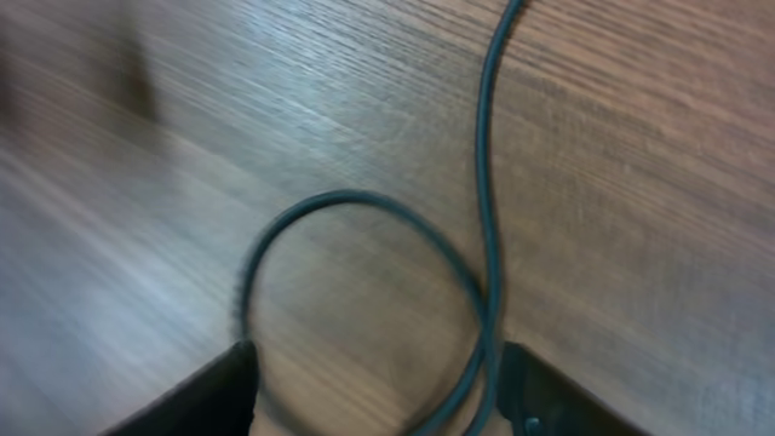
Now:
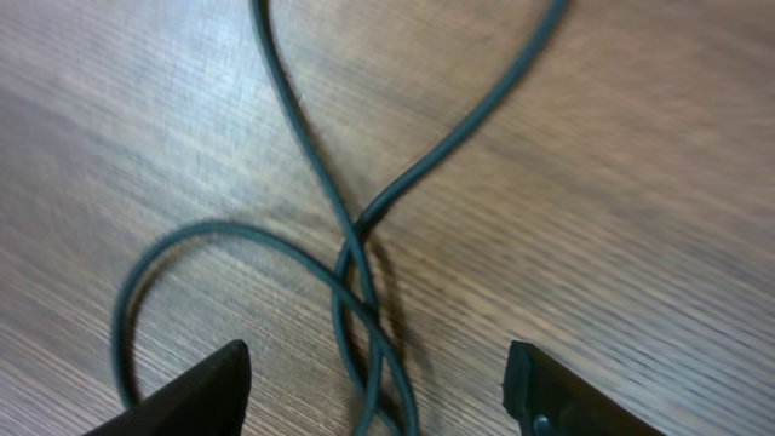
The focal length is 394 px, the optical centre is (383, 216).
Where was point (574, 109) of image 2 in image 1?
out of view
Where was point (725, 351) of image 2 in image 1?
out of view
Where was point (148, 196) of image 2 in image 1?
[655, 174]
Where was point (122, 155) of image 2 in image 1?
[625, 130]
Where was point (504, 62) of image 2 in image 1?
out of view
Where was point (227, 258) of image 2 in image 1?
[756, 242]
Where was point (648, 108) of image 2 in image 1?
out of view
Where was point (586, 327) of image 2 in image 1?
out of view
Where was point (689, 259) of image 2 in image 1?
out of view
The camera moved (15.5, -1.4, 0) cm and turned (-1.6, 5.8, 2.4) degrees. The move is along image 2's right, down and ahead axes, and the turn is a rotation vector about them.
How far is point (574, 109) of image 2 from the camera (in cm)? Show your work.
Match in image 1: out of view, so can't triangulate
Estimated depth ≈ 11.8 cm
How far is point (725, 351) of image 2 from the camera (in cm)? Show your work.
Match in image 1: out of view, so can't triangulate
Estimated depth ≈ 11.4 cm
